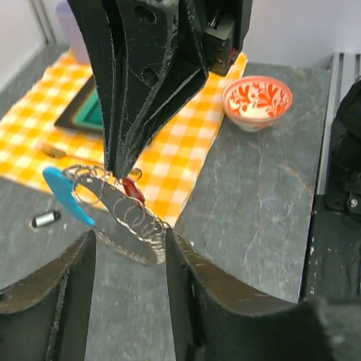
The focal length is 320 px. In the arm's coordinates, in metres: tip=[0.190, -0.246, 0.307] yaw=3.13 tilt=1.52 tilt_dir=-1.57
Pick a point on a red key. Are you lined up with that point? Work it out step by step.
Red key: at (131, 188)
Where the gripper would land if it went straight down: (174, 354)
Gap right in the image: about -0.006 m
Gap up in the image: about 0.055 m
Image right, in the arm's axes = (cos(yaw), sin(yaw)) = (cos(3.13), sin(3.13)) = (-1.000, 0.012)
Image up, in the arm's axes = (-sin(yaw), cos(yaw)) = (-0.012, -1.000)
Move = gap right * image right + gap up * image up = -0.006 * (-1.000, 0.012) + 0.055 * (-0.012, -1.000) = (0.005, -0.055) m
Goal = tip + move = (0.190, -0.246) + (0.005, -0.055) = (0.195, -0.301) m
Length of the move = sqrt(0.005^2 + (-0.055)^2) = 0.055 m
Lined up (within 0.02 m)? 0.055 >= 0.02, so no
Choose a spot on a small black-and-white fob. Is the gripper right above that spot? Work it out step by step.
Small black-and-white fob: at (45, 219)
Where the gripper would land if it went straight down: (174, 354)
Gap right in the image: about -0.194 m
Gap up in the image: about 0.206 m
Image right, in the arm's axes = (cos(yaw), sin(yaw)) = (cos(3.13), sin(3.13)) = (-1.000, 0.012)
Image up, in the arm's axes = (-sin(yaw), cos(yaw)) = (-0.012, -1.000)
Move = gap right * image right + gap up * image up = -0.194 * (-1.000, 0.012) + 0.206 * (-0.012, -1.000) = (0.192, -0.208) m
Goal = tip + move = (0.190, -0.246) + (0.192, -0.208) = (0.382, -0.454) m
Length of the move = sqrt(0.192^2 + (-0.208)^2) = 0.283 m
Lined up (within 0.02 m)? 0.283 >= 0.02, so no
